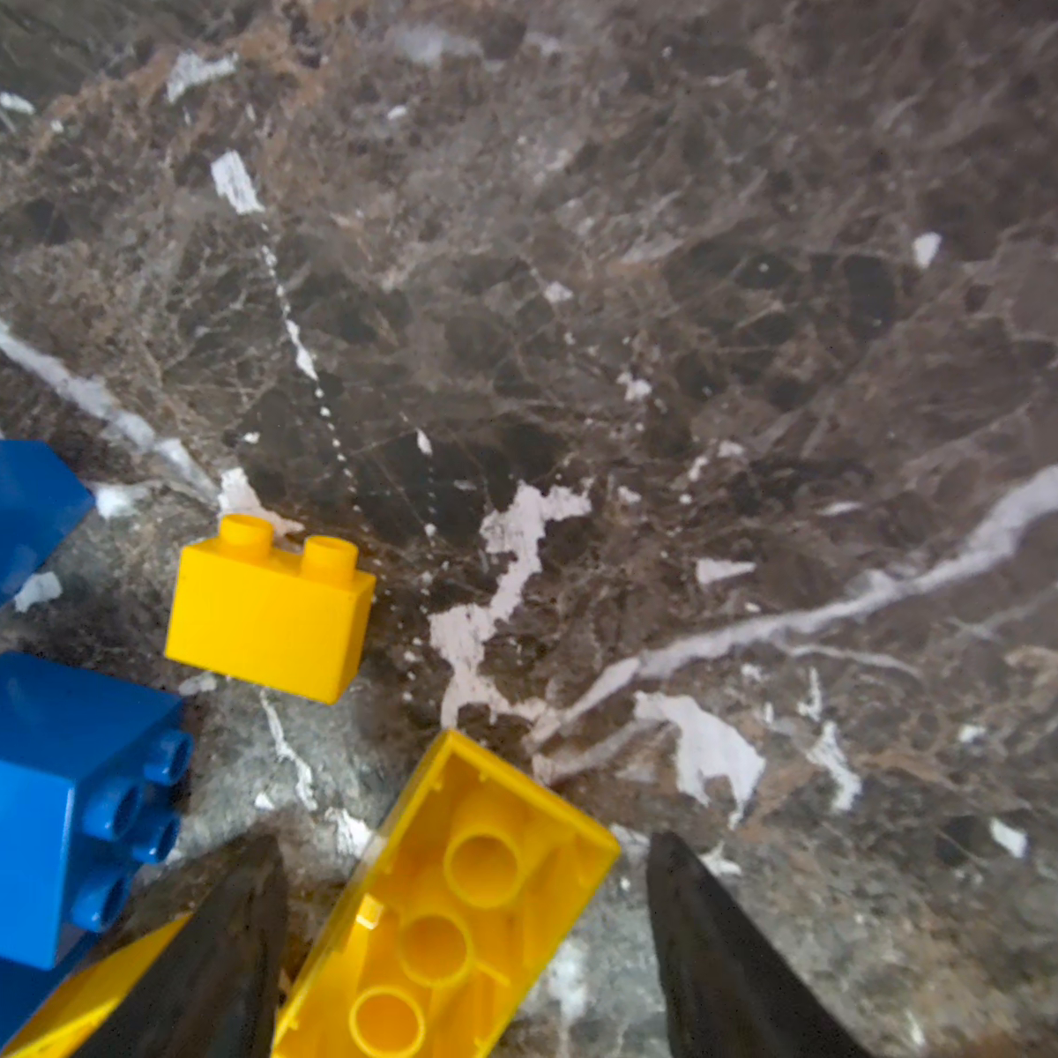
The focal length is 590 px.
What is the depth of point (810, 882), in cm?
11.5
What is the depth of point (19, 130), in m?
0.113
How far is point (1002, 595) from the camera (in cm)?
10.6
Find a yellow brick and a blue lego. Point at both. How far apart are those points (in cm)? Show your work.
Yellow brick: at (453, 916), depth ≈ 9.4 cm
Blue lego: at (12, 777), depth ≈ 9.3 cm
Difference in the image plane ≈ 7.2 cm
Depth difference = 9.4 - 9.3 = 0.1 cm
Straight-line distance = √(difference in the image plane² + depth difference²) = √(7.2² + 0.1²) = 7.2 cm
